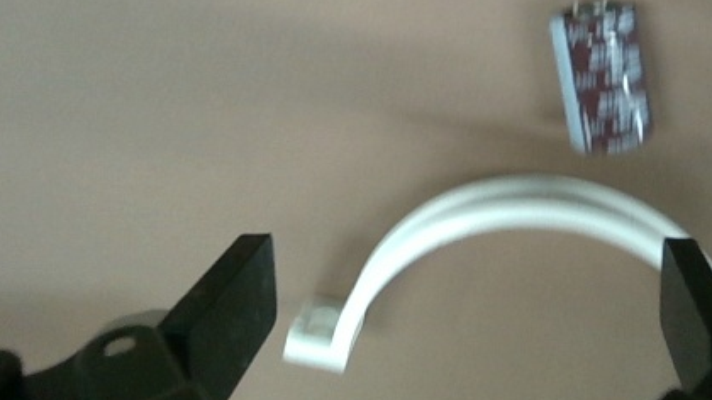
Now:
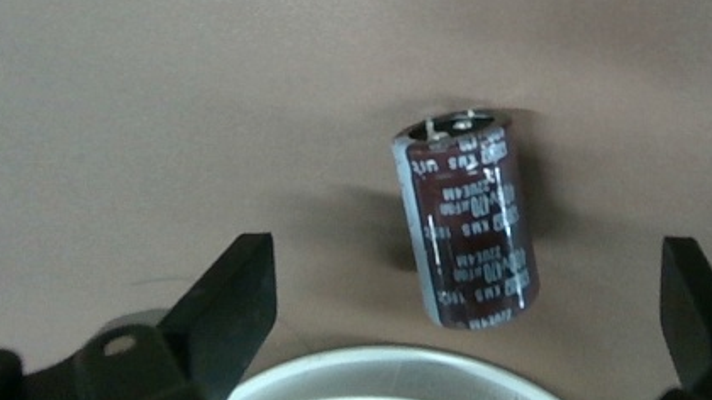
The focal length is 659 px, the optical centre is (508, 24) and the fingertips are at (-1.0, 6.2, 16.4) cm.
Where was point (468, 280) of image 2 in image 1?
[607, 117]
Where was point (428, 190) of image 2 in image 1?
[581, 52]
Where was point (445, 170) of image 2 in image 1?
[592, 37]
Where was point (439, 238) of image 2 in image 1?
[587, 86]
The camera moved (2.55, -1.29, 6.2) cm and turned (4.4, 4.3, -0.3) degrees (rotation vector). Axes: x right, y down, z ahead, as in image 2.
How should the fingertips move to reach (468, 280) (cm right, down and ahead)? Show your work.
In image 1: (607, 117)
Lens distortion: small
Corrected for the turn = (607, 117) rotated by (-4.4, -4.3, 0.3) degrees = (557, 169)
Parallax in y = 169 - 280 = -111 px
Pixels from centre = 169 - 24 = 145 px
Depth = (focal length × move down - pixels from centre × move ahead) / parallax = (659 × (-1.29) - 145 × 6.2) / (-111) = (-850.11 - 899) / (-111) = -1749.11 / (-111) = 15.8 cm
Right of the camera = (x - centre x) × depth / focal length = (468 - 508) × 15.8 / 659 = -1.0 cm
Down from the camera = (y - centre y) × depth / focal length = (280 - 24) × 15.8 / 659 = 6.1 cm
Offset = (right, down, depth) - fingertips = (-1.0, 6.1, 15.8) - (-1.0, 6.2, 16.4) = (0.0, -0.1, -0.6) cm
Between the fingers? yes
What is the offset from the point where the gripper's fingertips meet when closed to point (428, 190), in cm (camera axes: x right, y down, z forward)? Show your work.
In image 1: (581, 52)
Lens distortion: small
Corrected for the turn = (581, 52) rotated by (-4.4, -4.3, 0.3) degrees = (531, 103)
Parallax in x = 531 - 428 = 103 px
Pixels from centre = 531 - 508 = 23 px
Depth = (focal length × move right - pixels from centre × move ahead) / parallax = (659 × 2.55 - 23 × 6.2) / 103 = (1680.45 - 142.6) / 103 = 1537.85 / 103 = 14.9 cm
Right of the camera = (x - centre x) × depth / focal length = (428 - 508) × 14.9 / 659 = -1.8 cm
Down from the camera = (y - centre y) × depth / focal length = (190 - 24) × 14.9 / 659 = 3.8 cm
Offset = (right, down, depth) - fingertips = (-1.8, 3.8, 14.9) - (-1.0, 6.2, 16.4) = (-0.8, -2.4, -1.5) cm
Between the fingers? no
